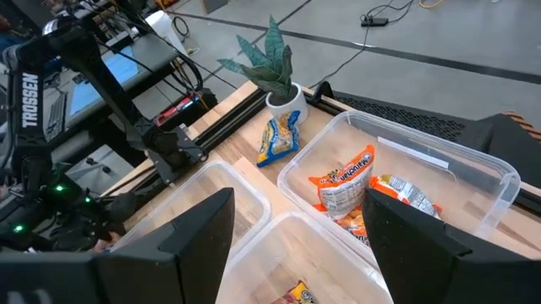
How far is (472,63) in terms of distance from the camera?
1986 mm

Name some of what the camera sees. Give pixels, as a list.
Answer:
- clear tubs [473,172]

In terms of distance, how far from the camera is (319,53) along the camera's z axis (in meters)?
2.87

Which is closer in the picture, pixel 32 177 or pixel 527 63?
pixel 32 177

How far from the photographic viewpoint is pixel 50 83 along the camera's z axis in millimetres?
479

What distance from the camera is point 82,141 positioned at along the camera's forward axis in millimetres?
1107

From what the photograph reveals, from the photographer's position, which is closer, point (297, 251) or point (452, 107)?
point (297, 251)

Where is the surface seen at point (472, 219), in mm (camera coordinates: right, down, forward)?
(316, 103, 432)

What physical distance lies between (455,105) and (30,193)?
7.036ft

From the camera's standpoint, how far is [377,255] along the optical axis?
9.4 cm

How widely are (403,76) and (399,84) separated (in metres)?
0.10

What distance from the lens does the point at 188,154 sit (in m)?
0.78

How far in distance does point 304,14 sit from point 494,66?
2410 mm

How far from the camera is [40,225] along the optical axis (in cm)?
50.8

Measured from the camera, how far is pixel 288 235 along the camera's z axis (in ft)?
1.38

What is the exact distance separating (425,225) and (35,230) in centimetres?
65.0

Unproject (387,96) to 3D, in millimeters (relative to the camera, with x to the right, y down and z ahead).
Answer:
(872, -442, 2092)

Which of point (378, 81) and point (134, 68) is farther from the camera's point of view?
point (378, 81)
